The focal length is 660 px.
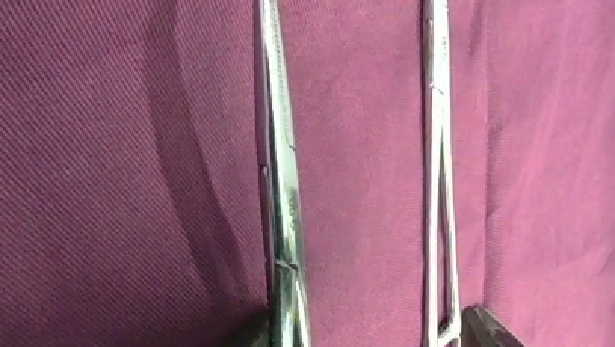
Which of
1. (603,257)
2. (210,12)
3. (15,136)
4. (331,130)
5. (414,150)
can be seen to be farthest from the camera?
(603,257)

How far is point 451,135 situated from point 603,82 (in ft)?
0.44

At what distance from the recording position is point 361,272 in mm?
171

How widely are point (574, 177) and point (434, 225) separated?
0.12 meters

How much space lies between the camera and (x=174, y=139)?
0.12m

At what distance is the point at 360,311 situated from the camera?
0.570ft

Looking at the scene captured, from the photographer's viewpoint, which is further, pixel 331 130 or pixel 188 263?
pixel 331 130

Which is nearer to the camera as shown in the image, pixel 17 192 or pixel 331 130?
pixel 17 192

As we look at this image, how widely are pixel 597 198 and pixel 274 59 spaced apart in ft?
0.78

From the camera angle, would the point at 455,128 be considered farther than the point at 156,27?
Yes

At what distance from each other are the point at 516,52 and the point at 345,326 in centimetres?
11.0

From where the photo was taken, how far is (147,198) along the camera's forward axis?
11.8 centimetres

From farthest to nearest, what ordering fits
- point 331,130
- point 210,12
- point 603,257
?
point 603,257, point 331,130, point 210,12

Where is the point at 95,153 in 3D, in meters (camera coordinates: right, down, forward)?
(-0.034, -0.003, 0.109)

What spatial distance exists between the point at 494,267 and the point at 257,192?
0.13 m

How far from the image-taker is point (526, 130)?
0.762 feet

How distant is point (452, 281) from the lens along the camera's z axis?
0.21 m

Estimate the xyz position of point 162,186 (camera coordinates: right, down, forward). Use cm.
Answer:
(-2.6, 0.3, 12.0)

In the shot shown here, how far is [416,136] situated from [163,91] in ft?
0.27

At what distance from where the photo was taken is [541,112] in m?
0.24

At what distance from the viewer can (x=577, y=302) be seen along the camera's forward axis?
32.2cm

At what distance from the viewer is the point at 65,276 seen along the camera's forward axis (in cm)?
10.8

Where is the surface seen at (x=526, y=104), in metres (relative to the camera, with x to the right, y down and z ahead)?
(0.078, -0.024, 0.228)
